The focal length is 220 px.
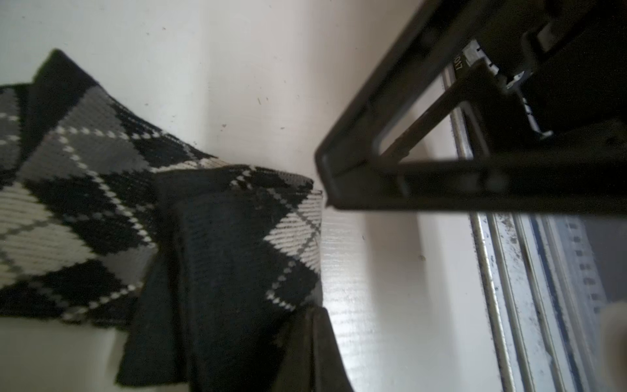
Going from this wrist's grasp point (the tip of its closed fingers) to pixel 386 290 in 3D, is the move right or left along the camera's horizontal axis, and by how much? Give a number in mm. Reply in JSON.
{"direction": "right", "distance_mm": 44}

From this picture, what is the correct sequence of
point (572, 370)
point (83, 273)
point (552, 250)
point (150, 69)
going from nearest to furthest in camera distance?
point (83, 273)
point (150, 69)
point (572, 370)
point (552, 250)

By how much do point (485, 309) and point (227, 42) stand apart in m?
0.24

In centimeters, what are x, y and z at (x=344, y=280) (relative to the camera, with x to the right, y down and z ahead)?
(1.8, 4.4, 12.3)

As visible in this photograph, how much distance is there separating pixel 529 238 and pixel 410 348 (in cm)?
13.8

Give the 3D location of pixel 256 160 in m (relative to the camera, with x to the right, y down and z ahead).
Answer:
(-0.032, -0.018, 0.124)

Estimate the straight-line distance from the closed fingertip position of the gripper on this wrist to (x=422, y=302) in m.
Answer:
0.08

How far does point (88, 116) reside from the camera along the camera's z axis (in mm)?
82

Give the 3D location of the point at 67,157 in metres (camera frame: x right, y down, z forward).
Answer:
(-0.086, -0.013, 0.077)

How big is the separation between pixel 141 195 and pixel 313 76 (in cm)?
12.2

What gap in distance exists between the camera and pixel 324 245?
4.86 inches

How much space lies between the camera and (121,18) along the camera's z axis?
0.396 ft

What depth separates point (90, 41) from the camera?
11.3 centimetres

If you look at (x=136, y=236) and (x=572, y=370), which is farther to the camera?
(x=572, y=370)

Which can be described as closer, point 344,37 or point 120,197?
point 120,197

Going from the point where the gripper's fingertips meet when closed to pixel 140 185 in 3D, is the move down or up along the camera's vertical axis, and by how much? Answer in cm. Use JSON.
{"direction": "up", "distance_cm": 5.4}

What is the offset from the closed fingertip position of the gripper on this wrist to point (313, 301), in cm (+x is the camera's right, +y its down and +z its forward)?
(0.1, -0.8, 0.0)

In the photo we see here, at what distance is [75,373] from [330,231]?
11.8 centimetres

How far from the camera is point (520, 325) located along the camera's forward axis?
152 millimetres

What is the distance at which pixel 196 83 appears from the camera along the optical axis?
0.409ft

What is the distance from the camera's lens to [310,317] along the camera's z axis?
8.4 cm

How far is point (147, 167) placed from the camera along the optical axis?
88mm

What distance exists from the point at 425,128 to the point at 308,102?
74 millimetres

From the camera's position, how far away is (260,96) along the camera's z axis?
0.14 metres

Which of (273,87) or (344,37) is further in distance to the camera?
(344,37)

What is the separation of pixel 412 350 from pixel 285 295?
0.296 ft

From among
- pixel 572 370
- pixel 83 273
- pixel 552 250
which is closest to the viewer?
pixel 83 273
